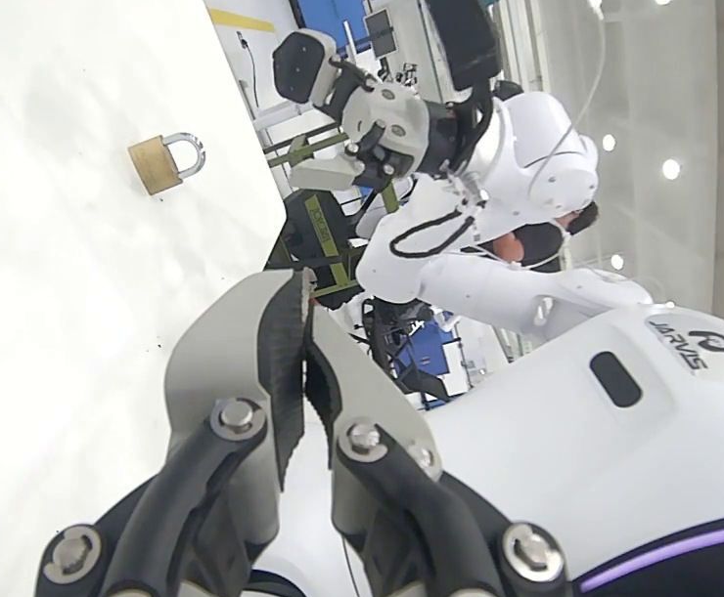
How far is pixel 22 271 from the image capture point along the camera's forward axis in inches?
9.65

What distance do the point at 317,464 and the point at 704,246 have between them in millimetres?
5489

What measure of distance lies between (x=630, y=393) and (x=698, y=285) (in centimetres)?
560.0

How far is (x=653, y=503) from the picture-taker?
1.100 feet

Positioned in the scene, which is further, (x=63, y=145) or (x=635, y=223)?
(x=635, y=223)

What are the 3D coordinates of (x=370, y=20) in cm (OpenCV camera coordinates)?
(8.1, -266.7, 453.8)

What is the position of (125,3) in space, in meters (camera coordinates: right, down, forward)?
(-0.243, -0.307, 0.463)

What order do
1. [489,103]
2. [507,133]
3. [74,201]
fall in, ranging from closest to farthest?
[74,201]
[489,103]
[507,133]

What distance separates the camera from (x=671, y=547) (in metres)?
0.327

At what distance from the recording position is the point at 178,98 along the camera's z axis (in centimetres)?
53.0

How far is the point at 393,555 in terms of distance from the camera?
0.081 m

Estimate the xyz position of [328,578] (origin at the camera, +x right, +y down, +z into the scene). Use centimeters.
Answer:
(-3.0, 25.3, 40.6)

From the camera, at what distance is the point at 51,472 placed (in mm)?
228

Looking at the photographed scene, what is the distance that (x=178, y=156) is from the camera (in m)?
0.487

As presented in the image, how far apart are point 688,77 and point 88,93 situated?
5.270 metres

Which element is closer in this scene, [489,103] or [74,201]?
[74,201]

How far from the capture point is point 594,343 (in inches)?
17.85

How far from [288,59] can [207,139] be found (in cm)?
27.4

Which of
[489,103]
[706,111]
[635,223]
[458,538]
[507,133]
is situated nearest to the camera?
[458,538]

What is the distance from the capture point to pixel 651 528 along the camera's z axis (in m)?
0.333

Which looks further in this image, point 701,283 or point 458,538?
point 701,283

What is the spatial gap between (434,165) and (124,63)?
31.0cm

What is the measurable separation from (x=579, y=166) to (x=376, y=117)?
178mm
